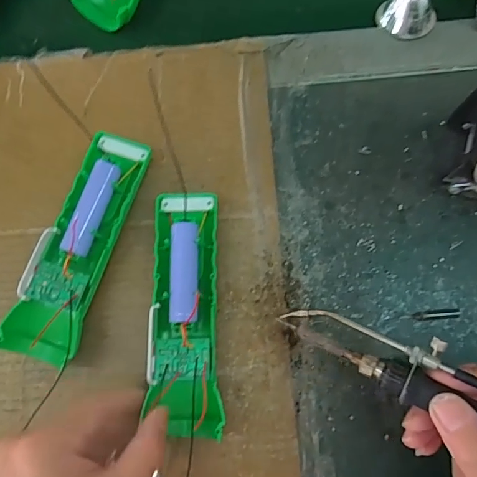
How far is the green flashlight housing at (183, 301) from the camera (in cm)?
28.6
